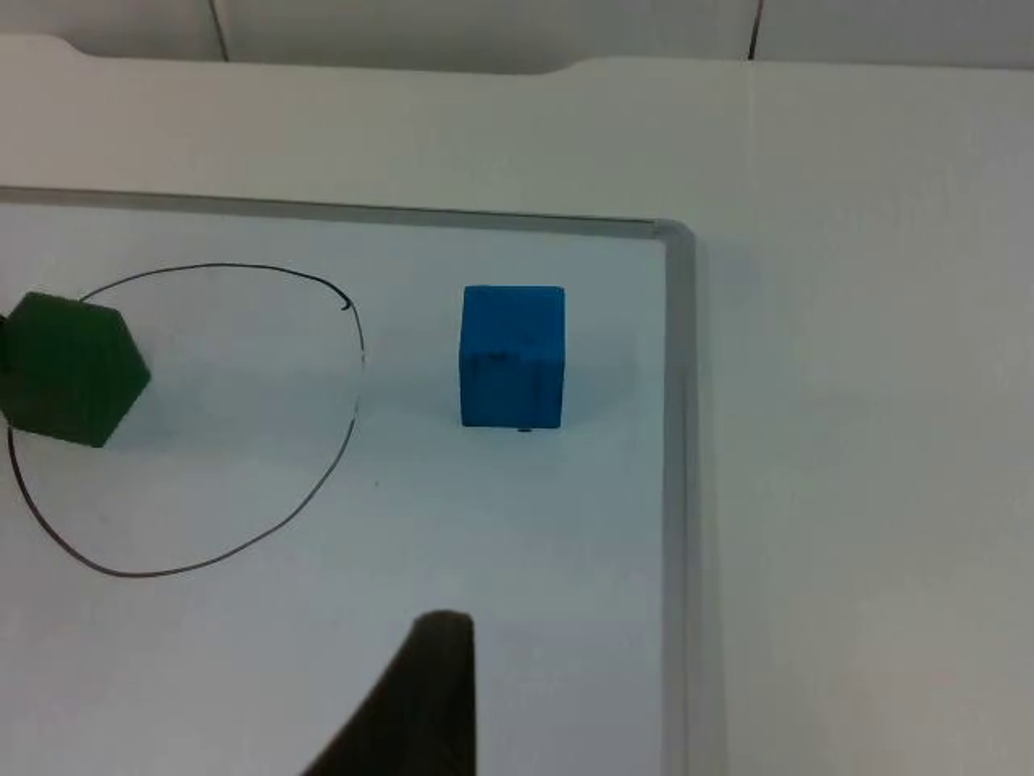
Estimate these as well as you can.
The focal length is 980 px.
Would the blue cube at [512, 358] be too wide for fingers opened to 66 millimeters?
no
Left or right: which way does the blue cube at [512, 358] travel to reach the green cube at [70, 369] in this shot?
left
